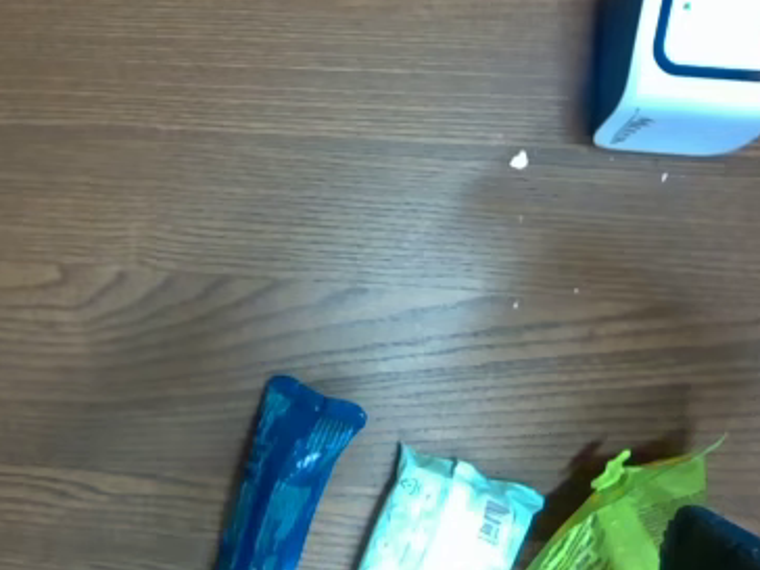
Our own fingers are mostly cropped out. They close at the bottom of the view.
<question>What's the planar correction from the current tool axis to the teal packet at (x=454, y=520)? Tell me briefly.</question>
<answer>It's 8.8 cm right and 19.9 cm down.</answer>
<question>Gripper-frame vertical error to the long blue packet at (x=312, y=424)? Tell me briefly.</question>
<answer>Go 15.4 cm down.</answer>
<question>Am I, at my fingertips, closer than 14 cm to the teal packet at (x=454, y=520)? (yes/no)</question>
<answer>No.</answer>
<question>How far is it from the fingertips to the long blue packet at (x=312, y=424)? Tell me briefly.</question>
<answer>Roughly 28.4 cm.</answer>
